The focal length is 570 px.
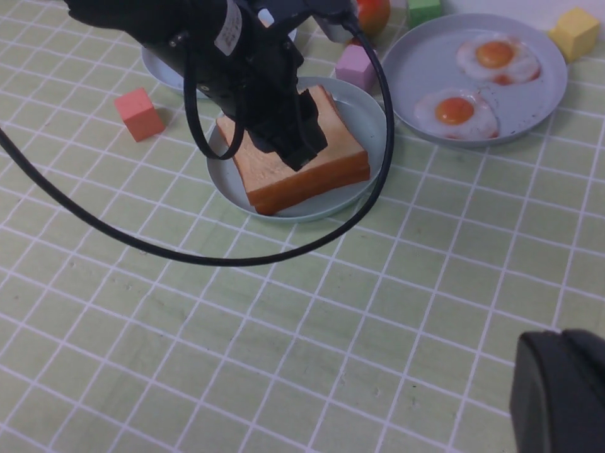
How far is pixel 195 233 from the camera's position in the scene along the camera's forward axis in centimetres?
55.8

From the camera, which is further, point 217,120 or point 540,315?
point 217,120

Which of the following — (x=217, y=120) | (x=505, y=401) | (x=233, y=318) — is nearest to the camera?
(x=505, y=401)

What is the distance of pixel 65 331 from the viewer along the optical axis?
20.47 inches

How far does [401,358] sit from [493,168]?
0.692ft

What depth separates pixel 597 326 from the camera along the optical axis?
441mm

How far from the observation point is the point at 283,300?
1.644ft

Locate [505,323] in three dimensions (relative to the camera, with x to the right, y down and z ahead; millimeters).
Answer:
(164, 78, 455)

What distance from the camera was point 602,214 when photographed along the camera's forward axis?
0.494 metres

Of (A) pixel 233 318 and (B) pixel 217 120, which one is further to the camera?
(B) pixel 217 120

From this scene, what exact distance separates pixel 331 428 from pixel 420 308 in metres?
0.123

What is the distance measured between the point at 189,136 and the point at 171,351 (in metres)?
0.249

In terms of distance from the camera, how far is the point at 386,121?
56.2 centimetres

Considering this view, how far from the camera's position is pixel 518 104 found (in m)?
0.575

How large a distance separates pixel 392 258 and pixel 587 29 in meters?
0.315

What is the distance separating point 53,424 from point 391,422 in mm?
274

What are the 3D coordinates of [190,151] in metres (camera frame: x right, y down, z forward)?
(-0.120, -0.080, 0.619)

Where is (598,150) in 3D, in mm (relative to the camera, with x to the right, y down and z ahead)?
(279, -72, 532)

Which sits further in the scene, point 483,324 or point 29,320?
point 29,320

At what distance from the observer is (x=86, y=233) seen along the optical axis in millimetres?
579

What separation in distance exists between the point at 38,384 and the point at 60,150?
0.893ft

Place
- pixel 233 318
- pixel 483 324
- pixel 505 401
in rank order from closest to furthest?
pixel 505 401 < pixel 483 324 < pixel 233 318

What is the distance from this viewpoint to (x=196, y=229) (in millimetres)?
559
